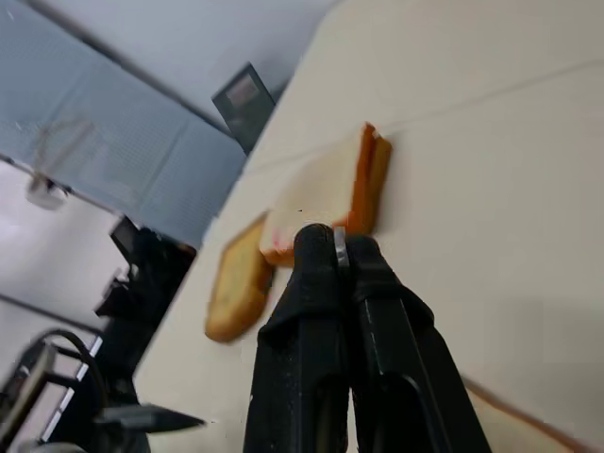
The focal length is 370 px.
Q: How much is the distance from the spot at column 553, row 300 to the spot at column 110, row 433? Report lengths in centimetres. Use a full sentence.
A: As the crow flies, the spot at column 553, row 300 to the spot at column 110, row 433 is 26.5 cm.
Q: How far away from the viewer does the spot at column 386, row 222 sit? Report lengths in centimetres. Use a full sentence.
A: The camera's distance to the spot at column 386, row 222 comes out to 27.5 cm.
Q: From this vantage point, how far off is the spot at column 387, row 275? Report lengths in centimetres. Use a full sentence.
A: The camera is separated from the spot at column 387, row 275 by 7.4 cm.
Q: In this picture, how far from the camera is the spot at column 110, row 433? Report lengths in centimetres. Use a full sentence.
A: The spot at column 110, row 433 lies at roughly 23.9 cm from the camera.
